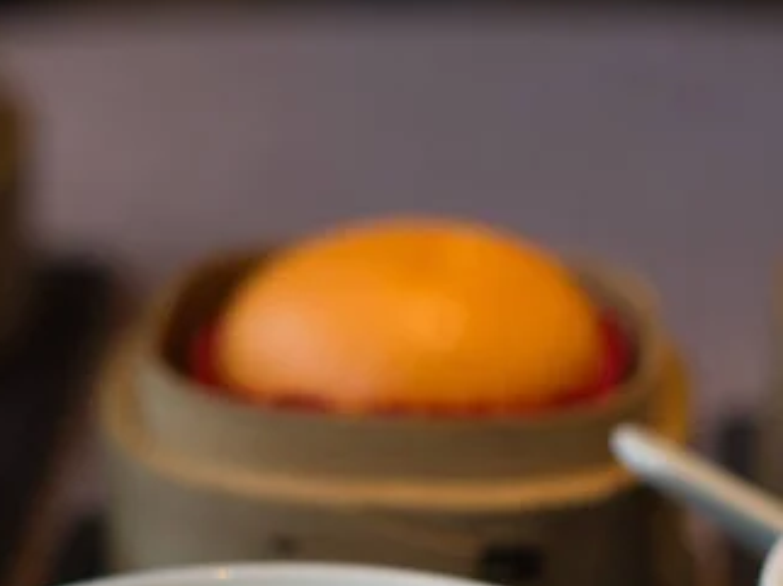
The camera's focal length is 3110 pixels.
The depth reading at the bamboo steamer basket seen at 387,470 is 51 cm.
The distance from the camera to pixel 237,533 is 52 cm.
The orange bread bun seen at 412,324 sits 53 cm from the camera.
